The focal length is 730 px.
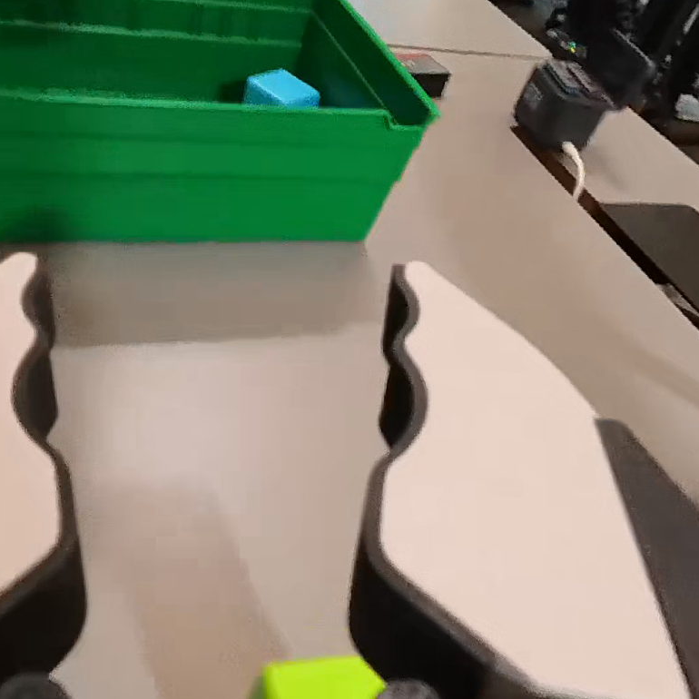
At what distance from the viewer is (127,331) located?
0.38 m

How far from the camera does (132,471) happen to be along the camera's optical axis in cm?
32.4

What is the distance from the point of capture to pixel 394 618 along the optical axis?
76 mm

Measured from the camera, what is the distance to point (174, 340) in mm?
387

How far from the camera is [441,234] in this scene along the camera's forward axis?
21.13 inches

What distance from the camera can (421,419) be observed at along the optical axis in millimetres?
95

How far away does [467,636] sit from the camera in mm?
71

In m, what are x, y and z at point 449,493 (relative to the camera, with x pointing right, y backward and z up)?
(0.010, -0.085, -0.015)

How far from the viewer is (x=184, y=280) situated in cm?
42.2

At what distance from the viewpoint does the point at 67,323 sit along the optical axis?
1.215 ft
